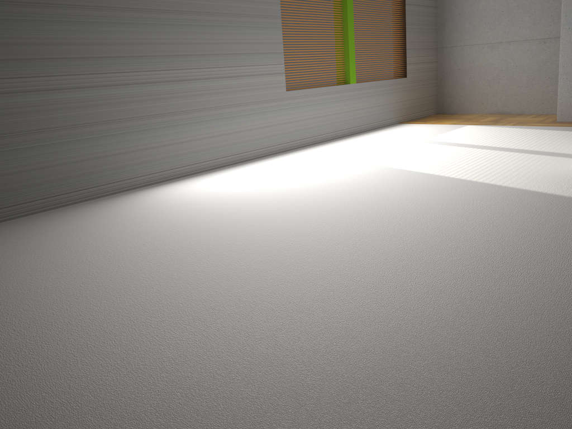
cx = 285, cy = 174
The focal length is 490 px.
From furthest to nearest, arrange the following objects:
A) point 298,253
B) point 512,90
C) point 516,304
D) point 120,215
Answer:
1. point 512,90
2. point 120,215
3. point 298,253
4. point 516,304

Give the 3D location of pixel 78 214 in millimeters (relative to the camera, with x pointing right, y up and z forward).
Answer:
(-1459, -276, 3471)

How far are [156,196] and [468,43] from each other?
238 inches

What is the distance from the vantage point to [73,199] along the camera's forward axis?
3760mm

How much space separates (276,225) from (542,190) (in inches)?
70.6

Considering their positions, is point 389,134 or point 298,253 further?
point 389,134

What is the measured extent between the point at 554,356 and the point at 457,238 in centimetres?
104

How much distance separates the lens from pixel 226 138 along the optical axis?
4.87 metres

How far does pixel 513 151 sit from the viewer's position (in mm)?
4637

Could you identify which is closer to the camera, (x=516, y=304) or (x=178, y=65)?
(x=516, y=304)

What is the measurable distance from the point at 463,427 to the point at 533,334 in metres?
0.53

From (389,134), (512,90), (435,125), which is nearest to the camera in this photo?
(389,134)

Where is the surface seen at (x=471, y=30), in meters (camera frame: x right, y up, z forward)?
(2.93, 2.28, 7.79)

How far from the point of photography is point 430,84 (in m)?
8.12

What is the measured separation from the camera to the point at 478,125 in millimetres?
6617

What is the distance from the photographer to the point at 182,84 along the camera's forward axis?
14.5 ft

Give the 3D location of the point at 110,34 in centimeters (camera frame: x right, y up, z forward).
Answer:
(-137, 110, 387)

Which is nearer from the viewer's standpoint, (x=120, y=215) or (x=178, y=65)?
(x=120, y=215)

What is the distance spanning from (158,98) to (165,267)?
2.24m

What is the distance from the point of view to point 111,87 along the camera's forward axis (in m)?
3.92

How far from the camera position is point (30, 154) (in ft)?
11.5

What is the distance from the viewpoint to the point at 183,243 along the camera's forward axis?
269cm

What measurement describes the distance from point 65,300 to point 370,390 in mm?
1362
